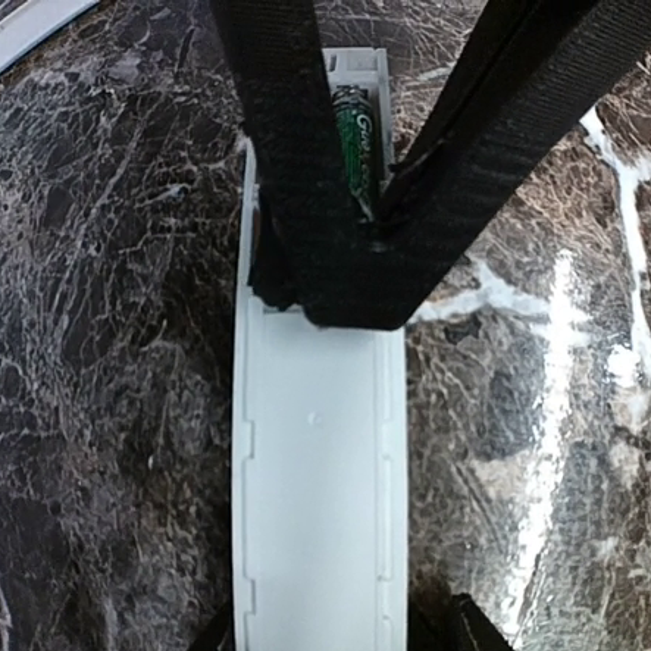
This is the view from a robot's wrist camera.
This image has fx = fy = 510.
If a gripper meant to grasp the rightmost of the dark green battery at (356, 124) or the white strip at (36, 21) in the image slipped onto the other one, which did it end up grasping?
the white strip
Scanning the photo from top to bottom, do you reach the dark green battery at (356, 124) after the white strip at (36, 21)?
yes
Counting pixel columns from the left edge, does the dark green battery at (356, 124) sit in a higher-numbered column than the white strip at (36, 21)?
yes
